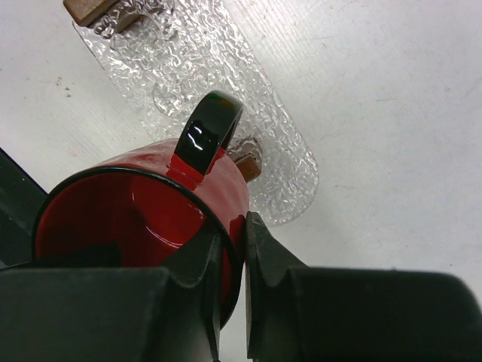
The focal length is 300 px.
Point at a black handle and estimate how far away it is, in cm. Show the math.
Position in the image: (212, 124)
Edges: (191, 166), (227, 94)
Apparent size = sqrt((227 - 191)^2 + (166 - 94)^2) = 80 px
Physical size ≈ 3.1 cm
Distance from the camera = focal length * physical size / apparent size = 300 * 3.1 / 80 = 11.6 cm
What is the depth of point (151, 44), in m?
0.29
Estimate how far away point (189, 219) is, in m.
0.19
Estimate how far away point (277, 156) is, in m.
0.33
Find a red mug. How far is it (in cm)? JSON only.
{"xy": [147, 199], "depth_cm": 18.5}
